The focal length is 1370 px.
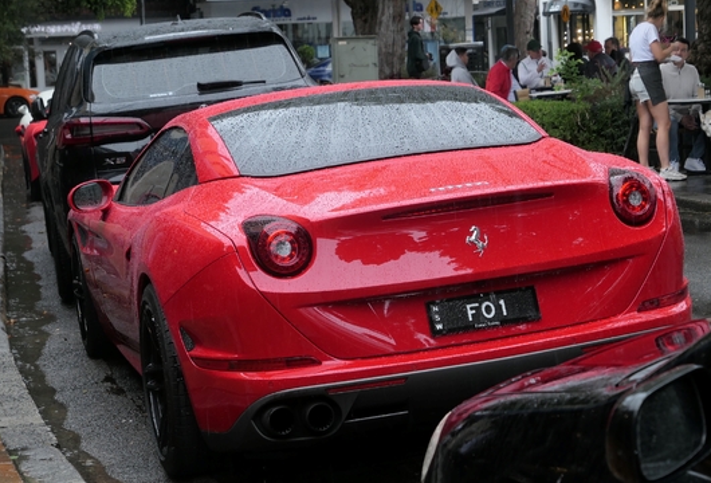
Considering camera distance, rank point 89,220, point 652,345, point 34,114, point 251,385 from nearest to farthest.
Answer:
point 652,345 → point 251,385 → point 89,220 → point 34,114

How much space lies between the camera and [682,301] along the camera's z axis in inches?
198

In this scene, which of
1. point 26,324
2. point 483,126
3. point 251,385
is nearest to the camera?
point 251,385

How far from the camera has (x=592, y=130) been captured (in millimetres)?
15623

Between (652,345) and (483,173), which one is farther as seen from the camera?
(483,173)

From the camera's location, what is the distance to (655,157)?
15.7m

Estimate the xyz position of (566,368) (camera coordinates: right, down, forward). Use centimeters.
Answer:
(46, 28, 298)

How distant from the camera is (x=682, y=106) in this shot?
15.4 m

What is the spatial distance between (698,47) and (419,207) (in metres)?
14.3

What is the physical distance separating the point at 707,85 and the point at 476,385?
12.8m

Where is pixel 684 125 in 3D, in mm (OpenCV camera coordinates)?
(3696, -1302, 15271)

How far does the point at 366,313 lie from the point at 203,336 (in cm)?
62

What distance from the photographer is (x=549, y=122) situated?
15.6 m

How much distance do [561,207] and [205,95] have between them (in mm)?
4620

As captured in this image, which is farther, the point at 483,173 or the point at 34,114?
the point at 34,114

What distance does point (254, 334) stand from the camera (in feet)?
15.1

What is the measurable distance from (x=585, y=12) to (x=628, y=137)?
45.4 metres

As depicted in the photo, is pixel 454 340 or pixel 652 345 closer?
pixel 652 345

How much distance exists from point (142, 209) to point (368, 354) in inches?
74.9

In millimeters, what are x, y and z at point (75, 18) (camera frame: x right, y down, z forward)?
(-11563, -9235, 56688)

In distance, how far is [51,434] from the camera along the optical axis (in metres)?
6.28

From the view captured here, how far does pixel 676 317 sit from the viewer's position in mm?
4945

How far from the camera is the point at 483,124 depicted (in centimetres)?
566
